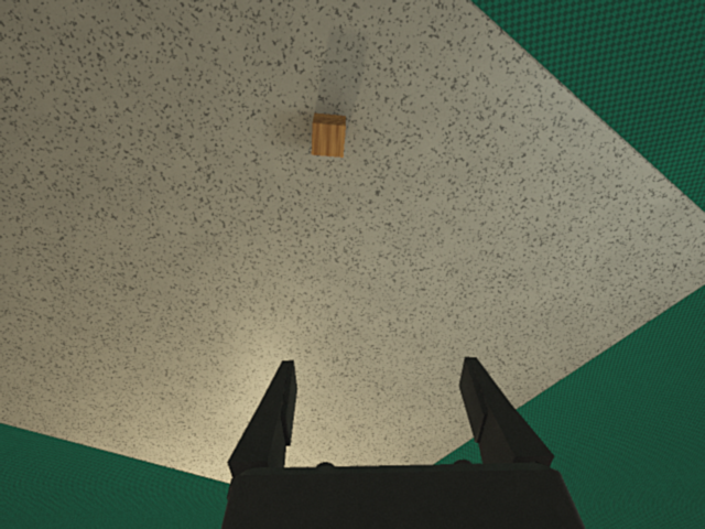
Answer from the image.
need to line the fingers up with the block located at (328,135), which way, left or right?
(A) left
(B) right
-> (A)
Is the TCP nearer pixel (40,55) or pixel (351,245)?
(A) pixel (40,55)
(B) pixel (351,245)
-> (B)
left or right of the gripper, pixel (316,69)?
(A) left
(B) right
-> (A)
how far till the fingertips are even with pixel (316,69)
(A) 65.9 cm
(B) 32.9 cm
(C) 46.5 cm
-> (B)
